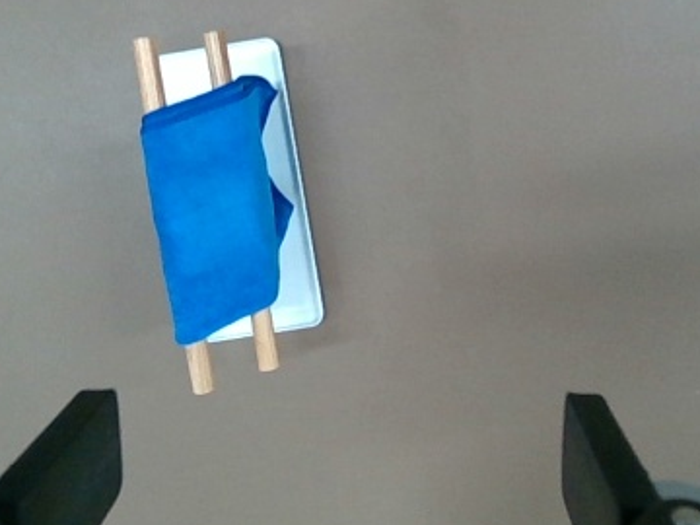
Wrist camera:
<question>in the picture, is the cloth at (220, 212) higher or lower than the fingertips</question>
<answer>Higher.</answer>
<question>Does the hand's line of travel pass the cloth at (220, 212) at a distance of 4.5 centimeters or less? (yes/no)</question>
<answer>No.</answer>
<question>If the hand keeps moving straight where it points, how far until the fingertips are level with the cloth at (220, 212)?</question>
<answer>About 32.9 centimeters.</answer>
